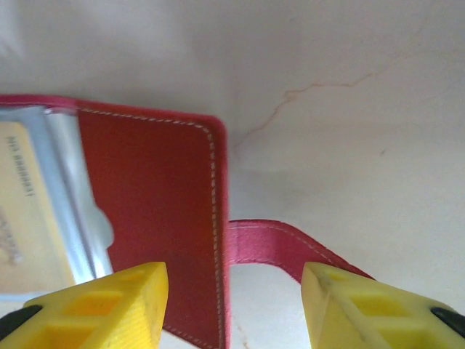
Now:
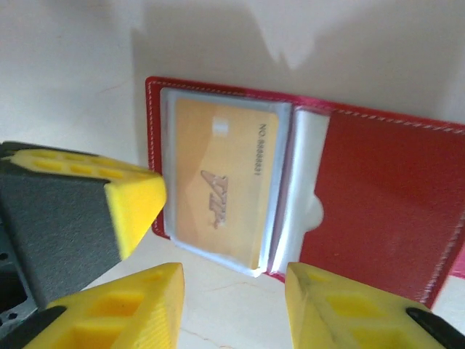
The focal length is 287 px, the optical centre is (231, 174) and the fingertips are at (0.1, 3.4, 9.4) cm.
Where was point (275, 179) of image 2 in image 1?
[59, 195]
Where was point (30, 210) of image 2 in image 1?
out of view
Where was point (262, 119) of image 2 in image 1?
[6, 131]
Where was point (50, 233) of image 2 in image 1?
out of view
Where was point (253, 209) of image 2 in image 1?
[44, 233]
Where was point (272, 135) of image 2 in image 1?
[25, 148]
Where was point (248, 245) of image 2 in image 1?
[57, 272]
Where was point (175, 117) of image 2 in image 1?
out of view
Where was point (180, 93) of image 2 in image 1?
out of view
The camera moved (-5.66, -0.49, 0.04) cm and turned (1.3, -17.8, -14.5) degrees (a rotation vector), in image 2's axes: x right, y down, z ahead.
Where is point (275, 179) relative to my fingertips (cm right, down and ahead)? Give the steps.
Match in image 1: (59, 195)
Lens distortion: small
Corrected for the turn = (59, 195) rotated by (-1.3, 17.8, 14.5) degrees = (163, 171)
Shift in x = 163 - 275 = -112 px
Pixels from centre = 163 - 231 = -68 px
Depth = (focal length * move right - pixels from centre * move ahead) / shift = (287 * (-5.66) - (-68) * 0.04) / (-112) = (-1624.42 - (-2.72)) / (-112) = -1621.7 / (-112) = 14.5 cm
Right of the camera = (x - centre x) * depth / focal length = (275 - 231) * 14.5 / 287 = 2.2 cm
Down from the camera = (y - centre y) * depth / focal length = (179 - 174) * 14.5 / 287 = 0.3 cm
From the fingertips = (right, down, depth) - fingertips = (2.2, 0.3, 14.5) - (0.1, 3.4, 9.4) = (2.1, -3.1, 5.1) cm
Would the fingertips close on that exact spot? no
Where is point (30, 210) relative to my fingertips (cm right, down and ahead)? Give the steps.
Match in image 1: out of view, so can't triangulate
Estimated depth: about 9.7 cm
Right of the camera = (x - centre x) * depth / focal length = (30 - 231) * 9.7 / 287 = -6.8 cm
Down from the camera = (y - centre y) * depth / focal length = (210 - 174) * 9.7 / 287 = 1.2 cm
From the fingertips = (right, down, depth) - fingertips = (-6.8, 1.2, 9.7) - (0.1, 3.4, 9.4) = (-6.9, -2.2, 0.3) cm
Would the fingertips close on that exact spot? no
